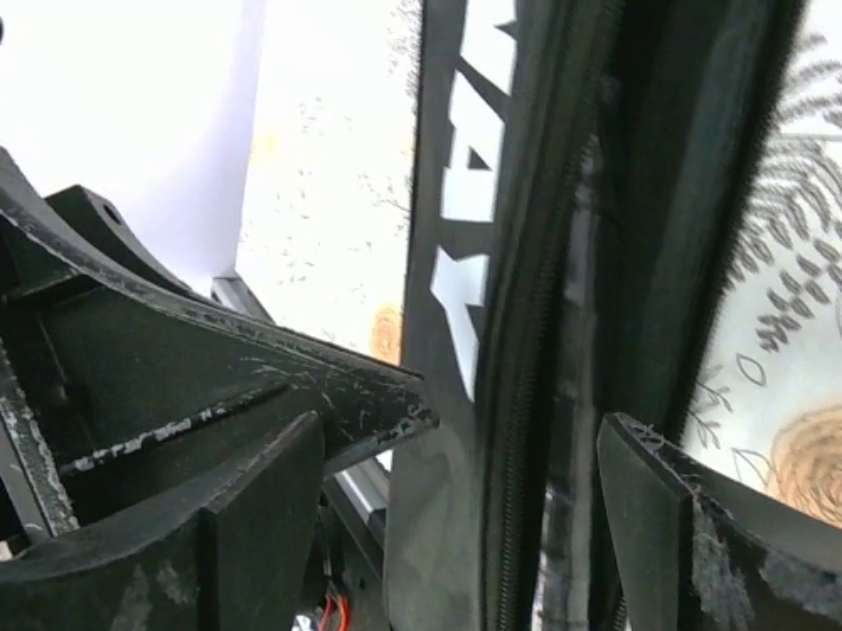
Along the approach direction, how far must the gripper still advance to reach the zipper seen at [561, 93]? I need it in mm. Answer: 72 millimeters from the fingertips.
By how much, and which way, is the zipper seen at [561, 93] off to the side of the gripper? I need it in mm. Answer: Should be 26 millimeters right.
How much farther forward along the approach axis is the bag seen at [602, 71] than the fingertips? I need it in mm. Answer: 76 millimeters more.
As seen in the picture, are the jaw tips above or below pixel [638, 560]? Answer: In the picture, the jaw tips are above pixel [638, 560].
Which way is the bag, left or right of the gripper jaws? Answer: Right, no doubt.
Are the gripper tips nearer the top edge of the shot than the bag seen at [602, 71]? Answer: No.
